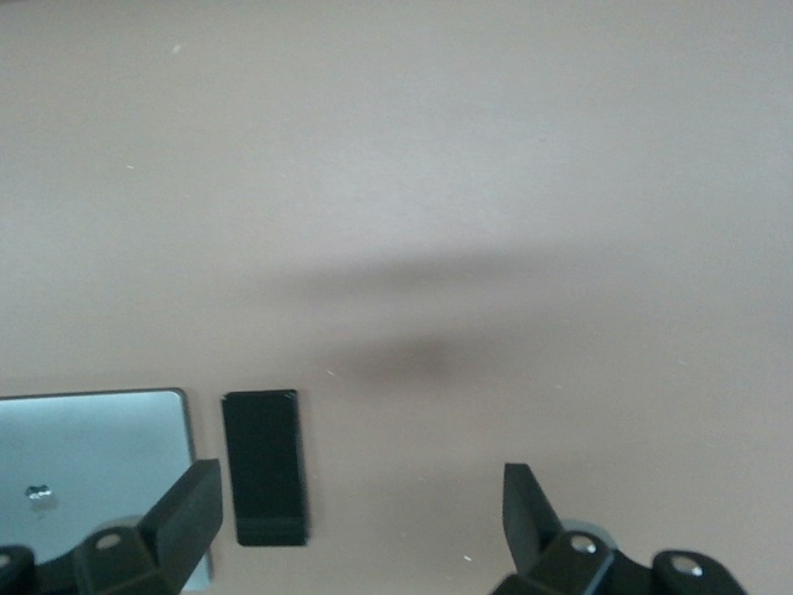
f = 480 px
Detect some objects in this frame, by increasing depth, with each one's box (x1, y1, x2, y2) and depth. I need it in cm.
1. black smartphone: [222, 389, 309, 547], 45.5 cm
2. silver tablet: [0, 389, 192, 564], 46.7 cm

